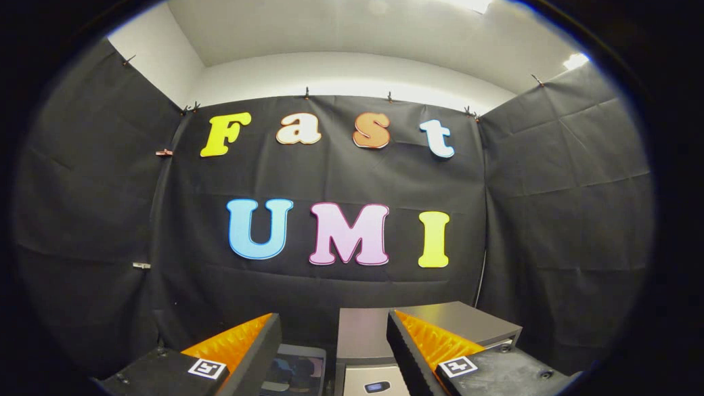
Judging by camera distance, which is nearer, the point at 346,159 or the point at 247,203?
the point at 247,203

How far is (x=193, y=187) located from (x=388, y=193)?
1.039 m

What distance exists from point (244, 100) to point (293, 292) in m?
1.380

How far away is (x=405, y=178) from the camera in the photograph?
1.142m

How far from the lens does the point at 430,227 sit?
106.0 centimetres

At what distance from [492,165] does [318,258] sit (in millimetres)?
1170

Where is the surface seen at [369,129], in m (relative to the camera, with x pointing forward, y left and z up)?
(1.218, -0.106, 0.452)

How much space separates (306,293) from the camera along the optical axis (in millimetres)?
871

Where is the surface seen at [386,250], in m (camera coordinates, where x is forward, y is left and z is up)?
(0.997, -0.165, -0.274)

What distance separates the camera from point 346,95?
129.8 centimetres

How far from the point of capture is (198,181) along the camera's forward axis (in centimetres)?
100.5

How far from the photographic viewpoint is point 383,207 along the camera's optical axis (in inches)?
42.12

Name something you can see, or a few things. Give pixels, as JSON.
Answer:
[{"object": "silver-grey box appliance", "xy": [372, 393]}]

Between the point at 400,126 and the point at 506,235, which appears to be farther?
the point at 400,126

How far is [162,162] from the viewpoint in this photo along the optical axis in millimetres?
985

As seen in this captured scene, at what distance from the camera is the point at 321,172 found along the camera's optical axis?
1.099 m

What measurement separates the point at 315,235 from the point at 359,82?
1.218 meters
